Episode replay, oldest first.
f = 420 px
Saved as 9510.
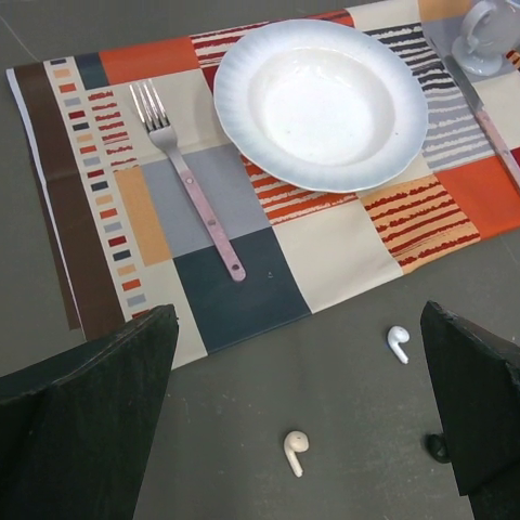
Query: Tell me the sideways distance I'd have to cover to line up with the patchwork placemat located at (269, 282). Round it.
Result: left by 1 in
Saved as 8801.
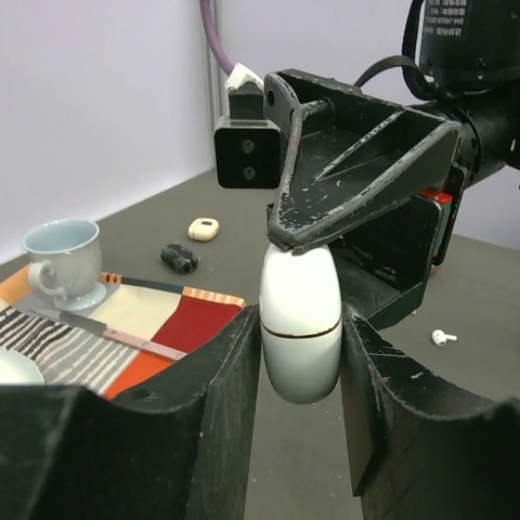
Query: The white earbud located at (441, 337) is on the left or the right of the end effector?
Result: right
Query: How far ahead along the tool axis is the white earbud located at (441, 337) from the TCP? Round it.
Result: 7 in
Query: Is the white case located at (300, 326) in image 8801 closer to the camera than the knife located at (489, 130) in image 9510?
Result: yep
